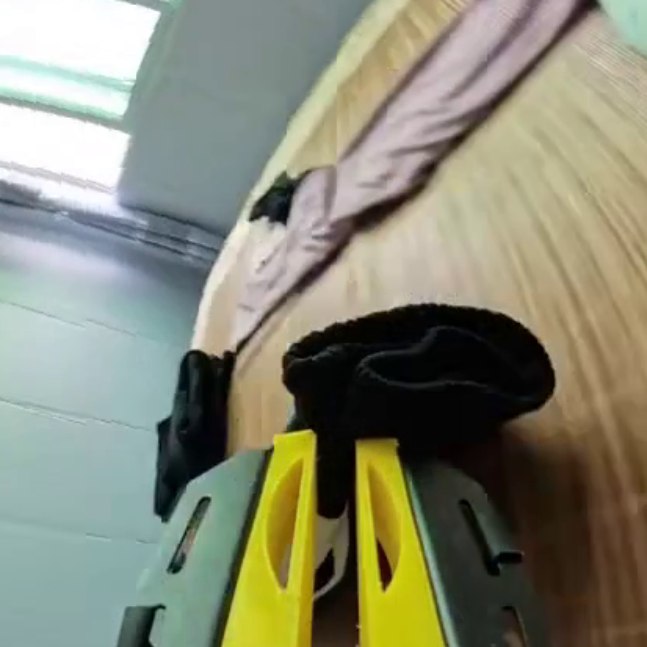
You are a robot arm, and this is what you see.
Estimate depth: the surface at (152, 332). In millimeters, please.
2729 millimeters
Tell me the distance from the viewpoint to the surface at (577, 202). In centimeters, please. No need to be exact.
33 centimeters
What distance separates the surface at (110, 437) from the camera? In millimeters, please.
2184 millimeters
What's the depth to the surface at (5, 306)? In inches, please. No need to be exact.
91 inches
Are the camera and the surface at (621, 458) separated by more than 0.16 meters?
yep
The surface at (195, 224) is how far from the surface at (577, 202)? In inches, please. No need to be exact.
113 inches
